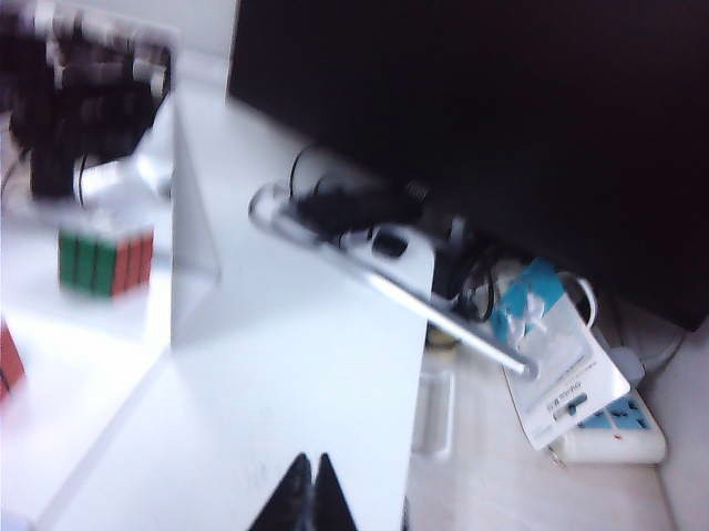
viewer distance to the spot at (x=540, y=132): 0.415 meters
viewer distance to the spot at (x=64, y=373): 0.381 meters
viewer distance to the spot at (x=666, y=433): 0.461 meters
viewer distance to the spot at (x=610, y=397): 0.414 meters
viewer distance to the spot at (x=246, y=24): 0.549 meters
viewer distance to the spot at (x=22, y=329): 0.408 meters
